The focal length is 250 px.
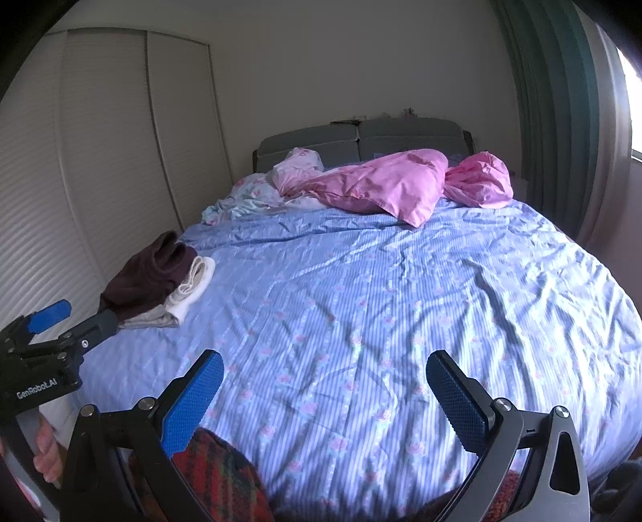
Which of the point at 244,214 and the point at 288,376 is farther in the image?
the point at 244,214

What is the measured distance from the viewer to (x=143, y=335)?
1.565ft

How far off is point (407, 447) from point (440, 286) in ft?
1.049

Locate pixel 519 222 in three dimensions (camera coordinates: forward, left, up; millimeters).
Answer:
(620, -644, 178)

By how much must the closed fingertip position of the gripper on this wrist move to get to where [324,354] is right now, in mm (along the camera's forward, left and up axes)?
(250, 1, -87)

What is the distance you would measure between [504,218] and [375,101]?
66.69 inches

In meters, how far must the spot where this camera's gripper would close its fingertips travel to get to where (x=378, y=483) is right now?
0.237

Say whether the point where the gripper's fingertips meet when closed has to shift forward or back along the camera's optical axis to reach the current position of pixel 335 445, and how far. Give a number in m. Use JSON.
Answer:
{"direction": "forward", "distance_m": 0.132}

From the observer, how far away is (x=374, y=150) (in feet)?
5.642

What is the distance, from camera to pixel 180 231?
68.11 inches

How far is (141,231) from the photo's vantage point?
53.14 inches

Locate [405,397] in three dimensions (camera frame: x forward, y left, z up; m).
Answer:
(0.298, -0.110, -0.165)

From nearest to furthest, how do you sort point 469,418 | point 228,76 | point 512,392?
point 469,418 → point 512,392 → point 228,76

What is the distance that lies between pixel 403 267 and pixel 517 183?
6.714ft

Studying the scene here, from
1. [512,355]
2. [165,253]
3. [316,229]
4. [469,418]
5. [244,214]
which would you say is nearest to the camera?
[469,418]

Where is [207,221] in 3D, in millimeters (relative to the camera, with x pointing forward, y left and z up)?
(1159, 607, 283)

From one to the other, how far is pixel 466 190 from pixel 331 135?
1.390 m

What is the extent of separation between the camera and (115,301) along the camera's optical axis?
1.583 ft

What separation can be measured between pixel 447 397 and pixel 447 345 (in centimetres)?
30.6

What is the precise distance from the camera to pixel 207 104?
1793mm

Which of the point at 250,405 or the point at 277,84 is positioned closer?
the point at 250,405

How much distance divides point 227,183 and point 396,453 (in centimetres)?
261.9

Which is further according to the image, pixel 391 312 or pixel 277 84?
pixel 277 84

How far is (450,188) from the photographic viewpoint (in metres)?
0.803

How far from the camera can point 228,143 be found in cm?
217.0

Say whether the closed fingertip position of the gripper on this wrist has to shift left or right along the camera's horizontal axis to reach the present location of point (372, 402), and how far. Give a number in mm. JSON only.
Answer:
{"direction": "right", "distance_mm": 65}

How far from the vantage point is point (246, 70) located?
1.716 metres
